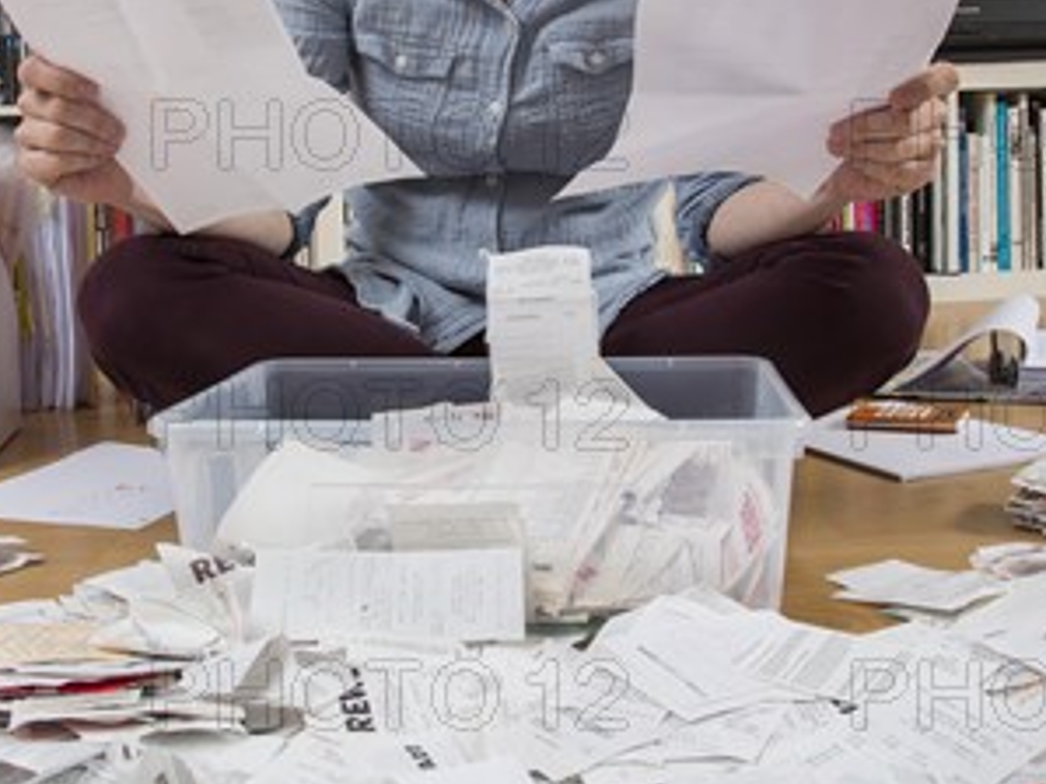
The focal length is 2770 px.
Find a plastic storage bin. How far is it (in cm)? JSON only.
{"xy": [390, 386], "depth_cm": 185.7}
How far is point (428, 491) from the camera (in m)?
1.674
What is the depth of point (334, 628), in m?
1.616
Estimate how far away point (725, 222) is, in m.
2.101
